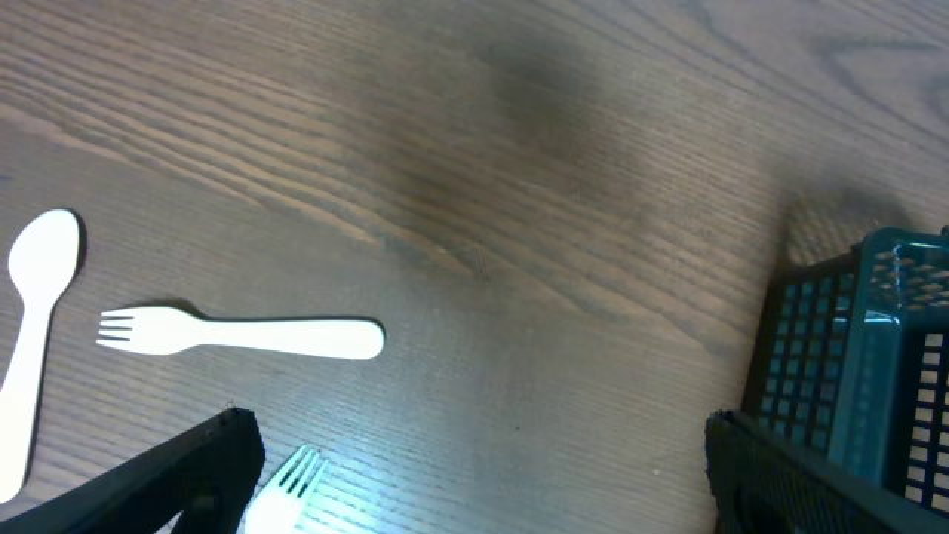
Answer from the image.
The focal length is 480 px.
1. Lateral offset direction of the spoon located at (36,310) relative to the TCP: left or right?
left
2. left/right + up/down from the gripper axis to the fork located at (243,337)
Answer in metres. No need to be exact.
left 0.14 m, down 0.09 m
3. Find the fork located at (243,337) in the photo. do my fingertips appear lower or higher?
lower
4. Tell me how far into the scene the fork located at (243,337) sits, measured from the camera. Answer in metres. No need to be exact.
roughly 0.28 m
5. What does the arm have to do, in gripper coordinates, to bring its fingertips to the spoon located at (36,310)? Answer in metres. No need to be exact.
left 0.25 m, down 0.07 m, forward 0.16 m
